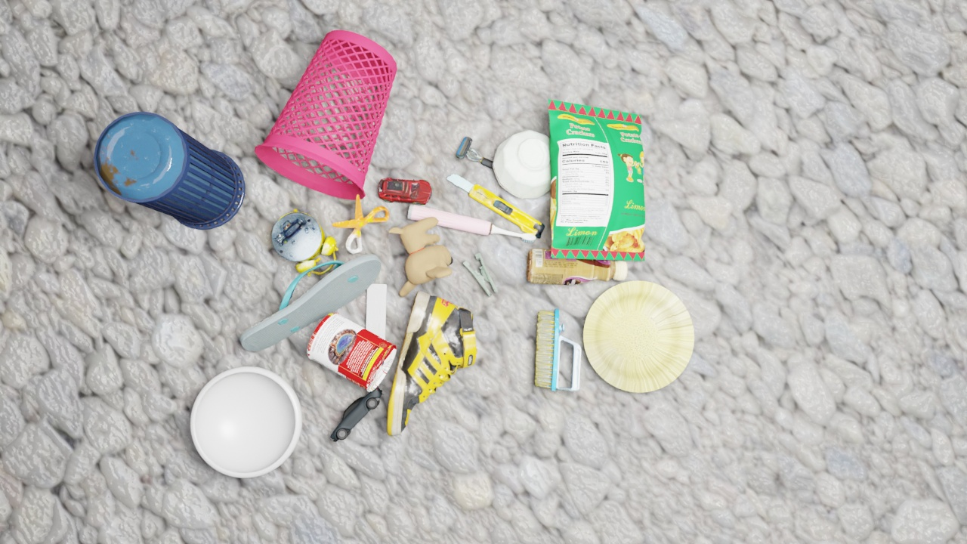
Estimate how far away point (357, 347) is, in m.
1.082
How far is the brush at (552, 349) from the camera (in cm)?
115.6
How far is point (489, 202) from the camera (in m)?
1.184
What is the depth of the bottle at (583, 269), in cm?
116.4
